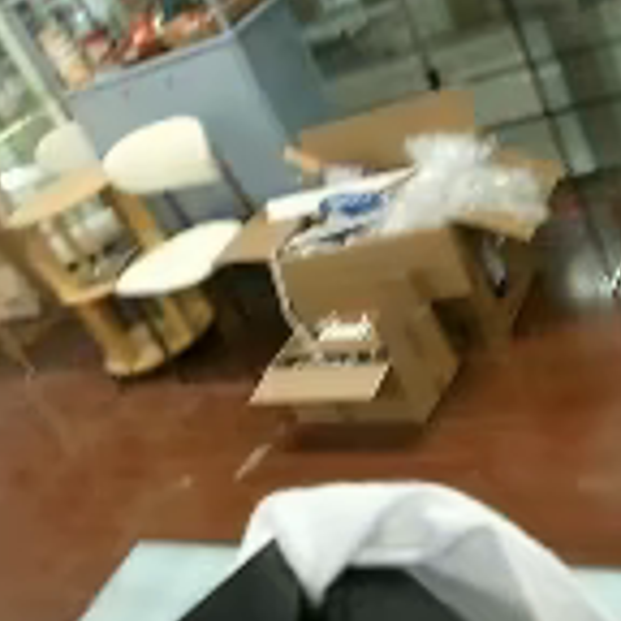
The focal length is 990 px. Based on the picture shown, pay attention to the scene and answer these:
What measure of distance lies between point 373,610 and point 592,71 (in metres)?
3.474

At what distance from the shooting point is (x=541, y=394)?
99.33 inches

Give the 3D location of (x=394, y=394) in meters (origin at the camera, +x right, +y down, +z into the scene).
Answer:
(0.228, 0.228, 2.668)

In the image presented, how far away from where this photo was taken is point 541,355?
2.658 meters

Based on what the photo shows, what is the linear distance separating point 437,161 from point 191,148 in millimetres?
1071

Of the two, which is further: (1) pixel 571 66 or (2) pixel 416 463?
(1) pixel 571 66

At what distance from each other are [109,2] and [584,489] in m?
2.973

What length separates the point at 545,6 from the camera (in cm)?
325.1

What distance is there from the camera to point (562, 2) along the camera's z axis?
3.291 metres

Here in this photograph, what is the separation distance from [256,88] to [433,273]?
48.97 inches

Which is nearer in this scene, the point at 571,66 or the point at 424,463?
the point at 424,463

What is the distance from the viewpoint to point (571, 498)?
2176mm

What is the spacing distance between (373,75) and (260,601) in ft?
13.582

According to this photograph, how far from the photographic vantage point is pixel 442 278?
8.856ft

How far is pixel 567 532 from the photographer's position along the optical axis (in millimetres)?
2093

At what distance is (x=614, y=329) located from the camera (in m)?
2.621

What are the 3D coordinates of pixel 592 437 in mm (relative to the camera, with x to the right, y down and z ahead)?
(663, 299, 2311)

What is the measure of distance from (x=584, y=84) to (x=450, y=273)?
110.8cm

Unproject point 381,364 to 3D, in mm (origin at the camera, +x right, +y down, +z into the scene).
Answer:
(191, 145, 2654)

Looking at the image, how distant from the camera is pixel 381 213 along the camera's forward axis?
279.4cm
